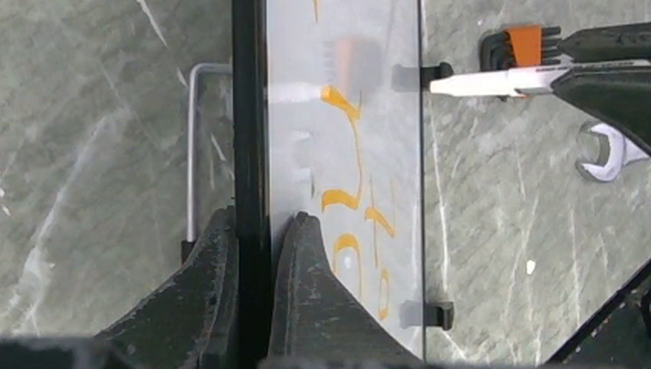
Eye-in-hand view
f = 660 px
Input: How far apart, point to point, are the surface at 153,314 and the surface at 518,52? Give it in cm. A rough figure will do. Write numbers in words.
Output: Forty-two centimetres.
Input: How far apart, point to point, are the surface at 31,35 and the surface at 141,268? Give it in cm. A rough figure will do. Write numbers in words.
Output: Thirteen centimetres.
Input: How far apart, point to point, are the surface at 17,250 and the surface at 564,49? Give it in cm. A rough figure will do. Write numbers in words.
Output: Twenty-six centimetres.
Input: please estimate depth for the surface at 518,52
Give it in cm. A rough figure will do. Write numbers in words.
Output: Forty-seven centimetres.
Input: camera to the surface at 31,35 distance pls
Give it in cm. A rough figure will do. Write numbers in words.
Output: Thirty-one centimetres.
Input: Say the depth of the surface at 464,71. Give it in cm. A rough figure will do. Write numbers in words.
Output: Forty-five centimetres.
Input: Can you tell how far the surface at 17,250 is from the camera? Give it in cm. A rough figure will do. Write numbers in words.
Output: Thirty-two centimetres.
Input: Could you estimate how far the surface at 564,49 is from the camera? Give it in cm. A rough figure will do. Write numbers in words.
Output: Twenty-two centimetres.
